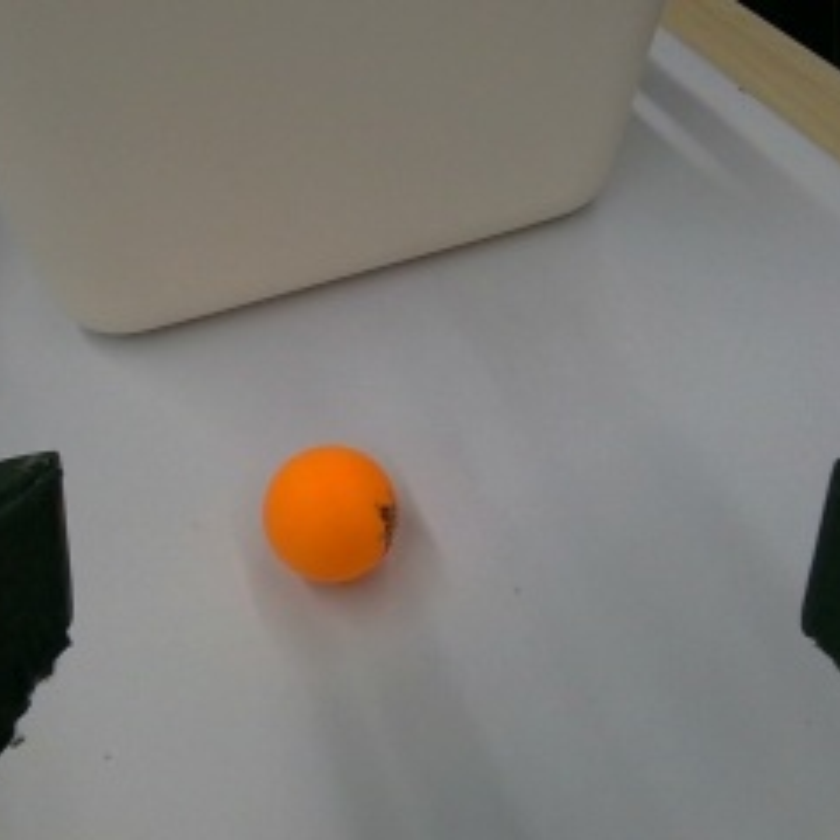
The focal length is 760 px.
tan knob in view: no
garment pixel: not in view
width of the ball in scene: 0.037 m
